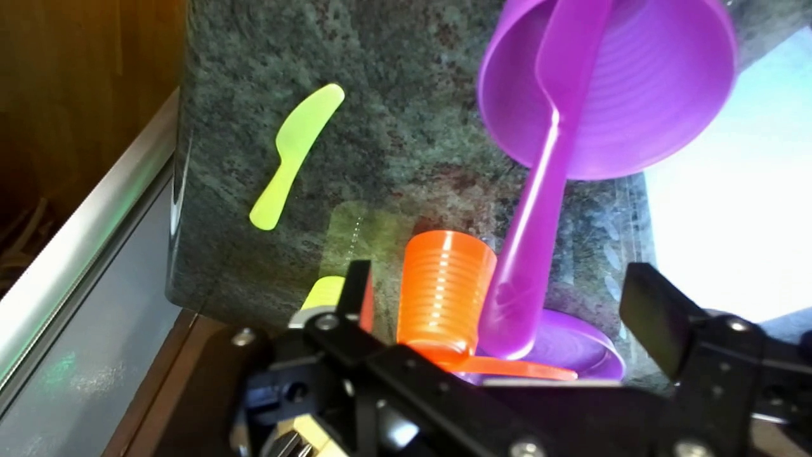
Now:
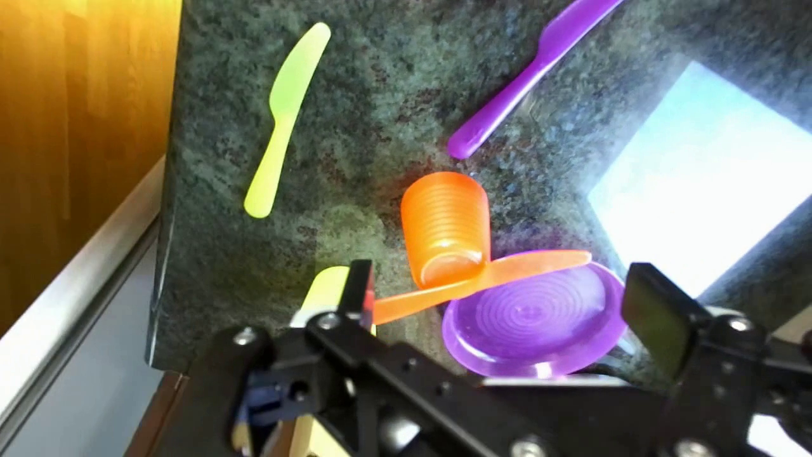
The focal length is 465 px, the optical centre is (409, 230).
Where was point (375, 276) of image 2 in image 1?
[375, 289]
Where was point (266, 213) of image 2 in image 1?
[271, 227]
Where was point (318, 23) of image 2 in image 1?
[332, 83]
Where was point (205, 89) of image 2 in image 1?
[210, 117]
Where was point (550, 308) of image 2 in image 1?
[544, 350]
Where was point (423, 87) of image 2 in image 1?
[442, 160]
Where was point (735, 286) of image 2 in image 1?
hidden
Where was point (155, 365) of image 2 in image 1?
[173, 302]
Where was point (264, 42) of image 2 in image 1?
[271, 88]
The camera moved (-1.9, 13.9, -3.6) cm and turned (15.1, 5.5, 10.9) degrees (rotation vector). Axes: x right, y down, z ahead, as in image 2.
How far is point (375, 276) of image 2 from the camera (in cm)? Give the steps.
Match in image 1: (375, 289)
Lens distortion: small
With the camera's turn undone = (375, 289) rotated by (-15.1, -5.5, -10.9) degrees = (351, 432)
Shift in y = 432 - 276 = 156 px
Pixels from centre = 432 - 230 = 202 px
Depth = (focal length * move down - pixels from centre * move ahead) / shift = (465 * 13.9 - 202 * (-3.6)) / 156 = (6463.5 - (-727.2)) / 156 = 7190.7 / 156 = 46.1 cm
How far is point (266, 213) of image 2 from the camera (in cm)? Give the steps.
Match in image 1: (271, 227)
Lens distortion: small
With the camera's turn undone = (271, 227) rotated by (-15.1, -5.5, -10.9) degrees = (228, 387)
Shift in y = 387 - 213 = 174 px
Pixels from centre = 387 - 230 = 157 px
Depth = (focal length * move down - pixels from centre * move ahead) / shift = (465 * 13.9 - 157 * (-3.6)) / 174 = (6463.5 - (-565.2)) / 174 = 7028.7 / 174 = 40.4 cm
